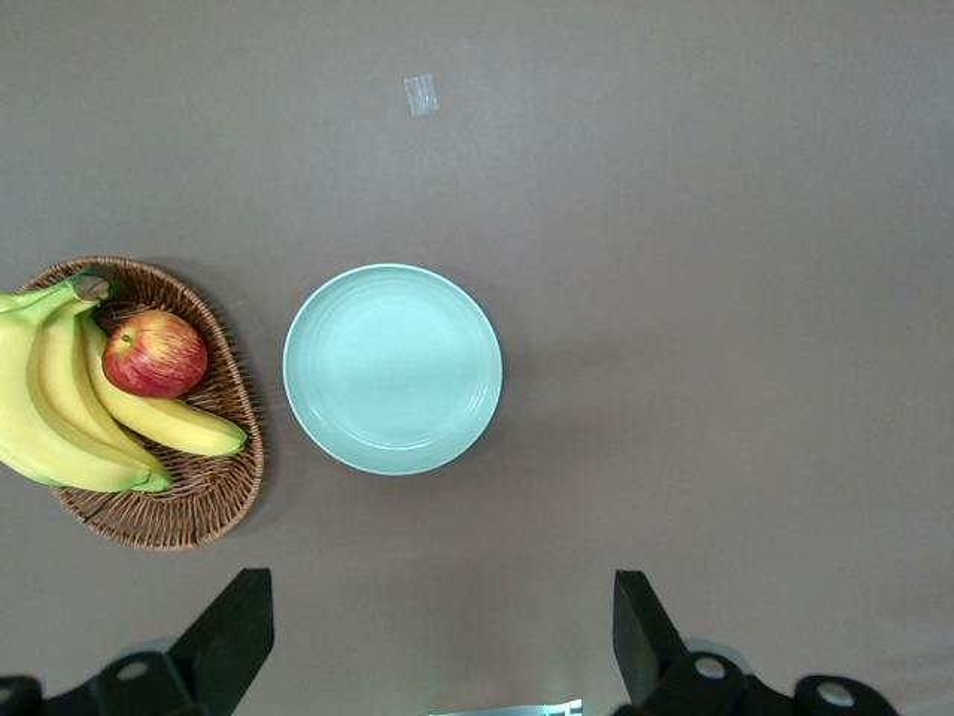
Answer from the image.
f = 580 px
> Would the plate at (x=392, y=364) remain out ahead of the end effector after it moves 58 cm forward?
no
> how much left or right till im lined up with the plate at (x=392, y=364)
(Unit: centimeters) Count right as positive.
-7.4
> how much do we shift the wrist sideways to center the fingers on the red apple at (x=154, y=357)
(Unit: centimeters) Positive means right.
-25.4
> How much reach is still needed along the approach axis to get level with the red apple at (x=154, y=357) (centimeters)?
30.2
